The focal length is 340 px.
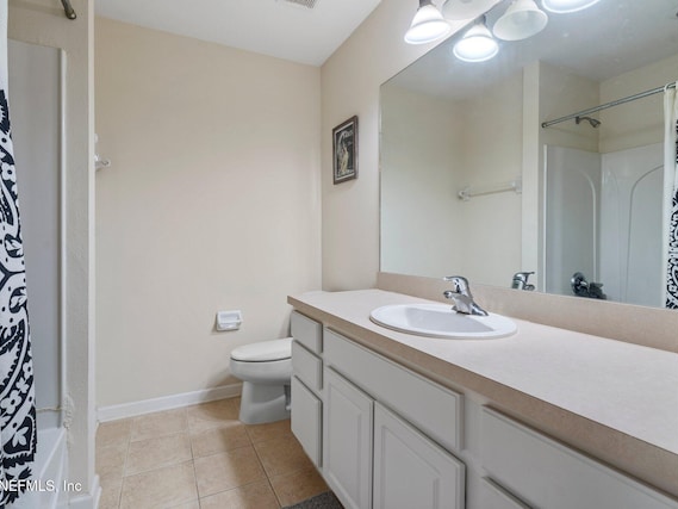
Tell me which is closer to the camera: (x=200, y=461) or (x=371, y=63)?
(x=200, y=461)

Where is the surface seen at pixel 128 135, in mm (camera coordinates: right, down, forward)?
(-1296, -731, 2026)

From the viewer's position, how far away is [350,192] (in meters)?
2.21

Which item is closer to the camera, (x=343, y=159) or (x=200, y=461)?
(x=200, y=461)

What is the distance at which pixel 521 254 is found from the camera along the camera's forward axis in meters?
1.23

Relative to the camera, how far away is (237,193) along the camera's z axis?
2.33 meters

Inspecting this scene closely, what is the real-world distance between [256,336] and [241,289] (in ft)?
1.20

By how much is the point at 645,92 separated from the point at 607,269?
0.48 metres

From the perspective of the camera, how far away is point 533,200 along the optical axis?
1.20 metres

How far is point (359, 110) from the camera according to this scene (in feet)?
6.91

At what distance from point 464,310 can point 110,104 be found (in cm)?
226

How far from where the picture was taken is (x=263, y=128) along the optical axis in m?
2.41

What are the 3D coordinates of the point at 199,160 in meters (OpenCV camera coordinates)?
(-0.94, -0.63, 2.22)

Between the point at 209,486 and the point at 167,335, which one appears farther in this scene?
the point at 167,335

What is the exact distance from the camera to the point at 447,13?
134 centimetres

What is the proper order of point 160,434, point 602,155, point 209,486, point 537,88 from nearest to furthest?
point 602,155, point 537,88, point 209,486, point 160,434

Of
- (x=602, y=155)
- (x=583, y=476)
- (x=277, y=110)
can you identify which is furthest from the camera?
(x=277, y=110)

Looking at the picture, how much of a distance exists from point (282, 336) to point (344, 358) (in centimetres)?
142

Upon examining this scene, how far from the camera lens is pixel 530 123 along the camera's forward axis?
3.94ft

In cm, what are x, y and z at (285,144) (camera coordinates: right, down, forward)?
(-40, -81, 248)

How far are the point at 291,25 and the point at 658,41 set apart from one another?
1.86 meters

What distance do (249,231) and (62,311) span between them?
128 centimetres

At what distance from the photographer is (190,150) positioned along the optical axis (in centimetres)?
219
